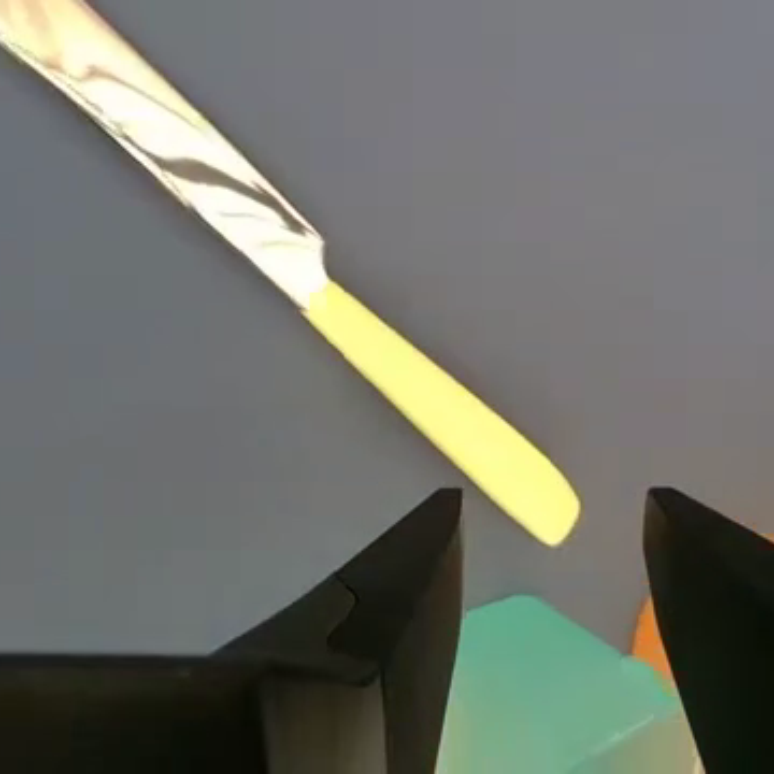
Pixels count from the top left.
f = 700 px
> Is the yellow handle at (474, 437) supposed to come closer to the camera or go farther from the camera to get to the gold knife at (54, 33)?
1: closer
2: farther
1
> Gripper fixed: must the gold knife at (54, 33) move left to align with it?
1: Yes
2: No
2
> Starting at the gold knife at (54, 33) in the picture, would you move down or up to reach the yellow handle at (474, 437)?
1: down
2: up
1
